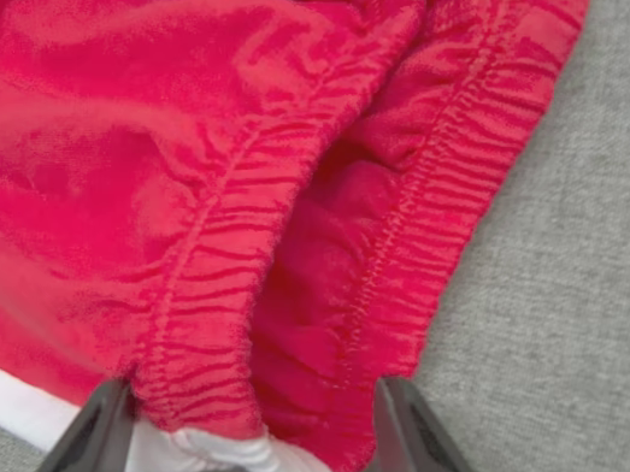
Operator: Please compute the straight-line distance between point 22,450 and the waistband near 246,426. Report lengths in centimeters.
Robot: I'd say 7.6 cm.
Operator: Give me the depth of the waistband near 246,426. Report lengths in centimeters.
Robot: Around 9.6 cm.
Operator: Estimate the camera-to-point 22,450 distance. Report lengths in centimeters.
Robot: Its depth is about 13.4 cm.
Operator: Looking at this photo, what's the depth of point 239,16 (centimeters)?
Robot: The camera is 14.9 cm from point 239,16.
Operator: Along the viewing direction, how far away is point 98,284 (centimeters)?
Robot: 12.2 cm, roughly.
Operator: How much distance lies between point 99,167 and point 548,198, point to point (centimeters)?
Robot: Somewhere around 9.8 cm.
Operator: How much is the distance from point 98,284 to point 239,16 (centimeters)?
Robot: That's roughly 7.3 cm.
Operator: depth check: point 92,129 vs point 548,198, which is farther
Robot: Probably point 92,129.
